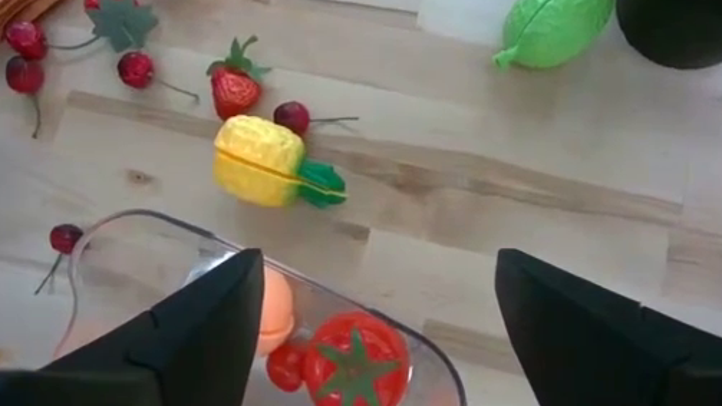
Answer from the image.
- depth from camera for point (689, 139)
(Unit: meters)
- around 0.285 m
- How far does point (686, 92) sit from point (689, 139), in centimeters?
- around 3.0 cm
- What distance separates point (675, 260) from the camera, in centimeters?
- around 27.6 cm
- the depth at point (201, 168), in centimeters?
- around 29.8 cm
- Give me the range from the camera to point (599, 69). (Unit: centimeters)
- around 29.4 cm
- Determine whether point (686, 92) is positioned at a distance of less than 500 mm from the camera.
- yes
